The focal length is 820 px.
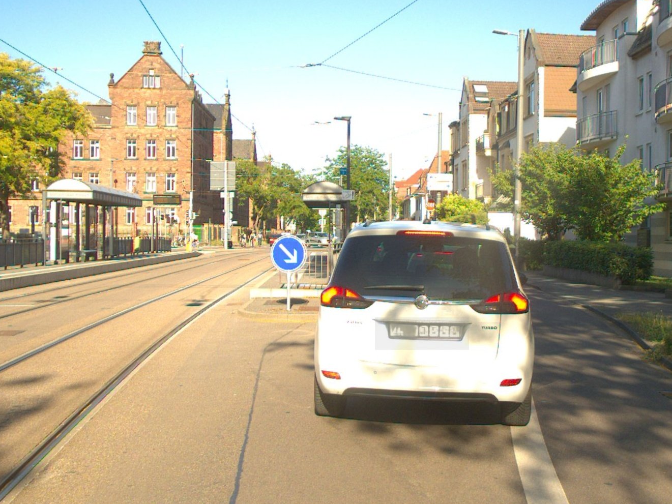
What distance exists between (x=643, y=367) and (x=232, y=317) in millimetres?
7539

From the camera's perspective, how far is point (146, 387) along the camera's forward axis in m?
8.39

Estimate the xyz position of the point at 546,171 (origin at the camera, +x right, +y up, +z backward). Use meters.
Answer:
(8.71, 3.19, -33.48)

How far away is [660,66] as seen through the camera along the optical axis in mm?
30024

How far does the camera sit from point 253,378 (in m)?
8.84

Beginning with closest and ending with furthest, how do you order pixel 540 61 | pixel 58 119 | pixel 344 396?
pixel 344 396 → pixel 540 61 → pixel 58 119

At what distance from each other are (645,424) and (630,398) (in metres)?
1.11

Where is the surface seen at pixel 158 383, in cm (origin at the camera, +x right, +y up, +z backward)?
(-180, -128, -856)

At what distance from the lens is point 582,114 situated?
1563 inches

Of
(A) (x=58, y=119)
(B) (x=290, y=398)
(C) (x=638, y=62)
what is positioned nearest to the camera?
(B) (x=290, y=398)

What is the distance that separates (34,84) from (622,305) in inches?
1940

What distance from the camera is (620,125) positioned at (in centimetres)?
3432

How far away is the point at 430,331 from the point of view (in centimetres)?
629

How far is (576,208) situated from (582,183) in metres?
0.88

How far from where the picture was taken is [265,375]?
30.0ft

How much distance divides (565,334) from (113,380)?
7440mm

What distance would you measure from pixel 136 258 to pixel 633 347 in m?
31.3

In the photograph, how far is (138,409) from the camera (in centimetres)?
733

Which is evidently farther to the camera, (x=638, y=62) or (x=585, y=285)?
(x=638, y=62)

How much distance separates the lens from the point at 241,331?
12957mm

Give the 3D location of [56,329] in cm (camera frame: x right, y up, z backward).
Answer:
(-444, -117, -1340)

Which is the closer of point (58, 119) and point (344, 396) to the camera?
point (344, 396)
